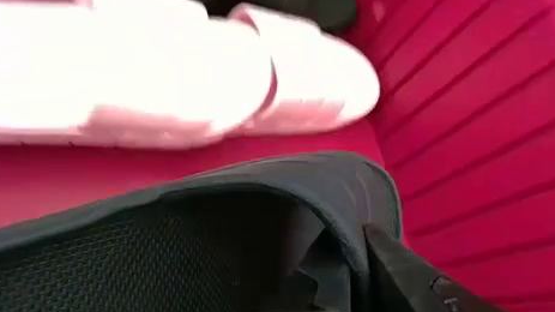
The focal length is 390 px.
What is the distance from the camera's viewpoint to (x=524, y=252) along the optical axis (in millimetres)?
239

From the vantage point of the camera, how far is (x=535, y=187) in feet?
0.76

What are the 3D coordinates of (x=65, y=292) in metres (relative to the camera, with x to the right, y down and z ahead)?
(-0.055, 0.036, 0.106)

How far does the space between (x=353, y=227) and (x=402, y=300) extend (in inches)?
1.18

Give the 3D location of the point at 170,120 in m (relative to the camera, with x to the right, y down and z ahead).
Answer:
(-0.062, -0.021, 0.238)

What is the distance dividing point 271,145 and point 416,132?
0.13 m

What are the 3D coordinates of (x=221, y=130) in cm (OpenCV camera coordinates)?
(-3.6, -1.7, 25.9)

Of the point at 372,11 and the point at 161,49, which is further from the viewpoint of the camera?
the point at 372,11

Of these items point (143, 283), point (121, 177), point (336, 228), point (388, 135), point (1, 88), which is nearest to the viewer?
point (336, 228)

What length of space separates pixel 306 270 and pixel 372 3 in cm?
35.1

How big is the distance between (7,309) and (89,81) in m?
0.14

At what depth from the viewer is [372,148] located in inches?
14.44

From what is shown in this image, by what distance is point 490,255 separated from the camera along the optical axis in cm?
26.4

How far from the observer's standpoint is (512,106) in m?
0.24

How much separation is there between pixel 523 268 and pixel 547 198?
0.05m

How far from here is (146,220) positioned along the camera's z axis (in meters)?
0.11

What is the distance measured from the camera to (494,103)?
25.6 centimetres

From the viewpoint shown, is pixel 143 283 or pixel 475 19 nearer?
pixel 143 283

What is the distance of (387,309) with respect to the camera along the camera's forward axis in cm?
7.1

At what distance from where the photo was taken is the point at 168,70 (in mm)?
234

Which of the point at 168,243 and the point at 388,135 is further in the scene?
the point at 388,135

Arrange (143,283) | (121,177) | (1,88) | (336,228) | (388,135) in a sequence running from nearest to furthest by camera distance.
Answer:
1. (336,228)
2. (143,283)
3. (1,88)
4. (121,177)
5. (388,135)

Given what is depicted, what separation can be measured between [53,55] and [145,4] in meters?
0.06
